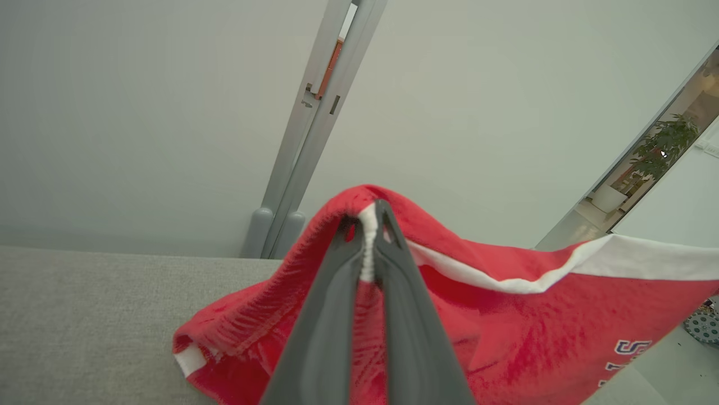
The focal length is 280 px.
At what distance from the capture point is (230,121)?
0.446 metres

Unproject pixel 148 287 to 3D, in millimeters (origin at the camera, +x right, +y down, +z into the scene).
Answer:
(-169, 76, 213)

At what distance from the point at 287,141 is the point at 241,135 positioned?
0.079m

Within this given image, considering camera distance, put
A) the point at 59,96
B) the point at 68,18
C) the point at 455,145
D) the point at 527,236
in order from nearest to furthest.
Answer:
the point at 68,18, the point at 59,96, the point at 455,145, the point at 527,236

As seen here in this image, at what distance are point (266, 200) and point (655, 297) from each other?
0.549m

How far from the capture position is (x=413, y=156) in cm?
61.4

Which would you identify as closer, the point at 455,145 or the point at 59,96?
the point at 59,96

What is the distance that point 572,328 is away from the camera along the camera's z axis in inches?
6.85

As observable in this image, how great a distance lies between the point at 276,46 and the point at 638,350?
0.505 metres

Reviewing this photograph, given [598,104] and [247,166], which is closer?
[247,166]

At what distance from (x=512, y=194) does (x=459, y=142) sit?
1.045ft

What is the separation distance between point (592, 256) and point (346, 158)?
43.7 cm

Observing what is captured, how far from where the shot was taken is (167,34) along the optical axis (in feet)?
1.164

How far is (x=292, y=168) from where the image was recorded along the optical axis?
0.536 m

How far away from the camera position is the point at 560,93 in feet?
2.098

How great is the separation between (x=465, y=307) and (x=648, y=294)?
0.140 m

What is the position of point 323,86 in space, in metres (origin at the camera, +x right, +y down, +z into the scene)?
(-0.061, -0.180, 0.465)

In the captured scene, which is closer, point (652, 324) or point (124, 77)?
point (652, 324)

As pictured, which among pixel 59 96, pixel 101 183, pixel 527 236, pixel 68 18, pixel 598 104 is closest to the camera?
pixel 68 18

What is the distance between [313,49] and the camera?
0.426m

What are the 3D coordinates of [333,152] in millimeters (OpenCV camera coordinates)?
(-52, -80, 544)

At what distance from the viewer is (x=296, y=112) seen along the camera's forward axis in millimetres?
475

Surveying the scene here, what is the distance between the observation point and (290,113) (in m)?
0.471
